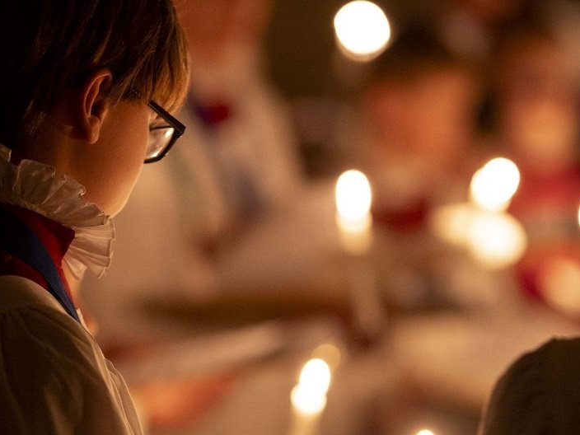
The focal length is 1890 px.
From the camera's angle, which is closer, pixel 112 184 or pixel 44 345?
pixel 44 345

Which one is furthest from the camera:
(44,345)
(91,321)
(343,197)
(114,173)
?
(343,197)

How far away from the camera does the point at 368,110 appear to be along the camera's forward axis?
615 centimetres

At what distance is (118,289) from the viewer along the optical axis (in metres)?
5.23

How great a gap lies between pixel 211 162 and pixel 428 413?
992mm

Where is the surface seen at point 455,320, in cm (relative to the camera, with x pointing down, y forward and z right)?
(29, 538, 47)

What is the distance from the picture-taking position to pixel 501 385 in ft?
5.12

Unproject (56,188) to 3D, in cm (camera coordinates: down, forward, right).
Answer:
(-3, 166, -20)

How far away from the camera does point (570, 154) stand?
5755 millimetres

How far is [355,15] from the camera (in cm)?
512

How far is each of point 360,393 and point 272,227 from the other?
783mm

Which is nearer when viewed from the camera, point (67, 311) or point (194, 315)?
point (67, 311)

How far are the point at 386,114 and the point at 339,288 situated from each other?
649mm

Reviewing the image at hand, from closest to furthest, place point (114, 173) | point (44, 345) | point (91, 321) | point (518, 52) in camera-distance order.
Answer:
point (44, 345) < point (114, 173) < point (91, 321) < point (518, 52)

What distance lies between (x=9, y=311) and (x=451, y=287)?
4.13 meters

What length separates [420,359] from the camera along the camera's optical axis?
5.28 m

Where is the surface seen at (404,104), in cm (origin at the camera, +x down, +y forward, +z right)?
(-36, 597, 36)

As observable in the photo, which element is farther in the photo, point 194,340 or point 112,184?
point 194,340

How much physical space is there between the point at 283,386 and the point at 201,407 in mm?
250

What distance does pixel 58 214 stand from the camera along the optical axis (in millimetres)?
1729

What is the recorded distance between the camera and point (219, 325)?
5650 millimetres

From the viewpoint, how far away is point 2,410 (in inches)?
56.7

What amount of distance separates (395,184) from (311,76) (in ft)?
3.08
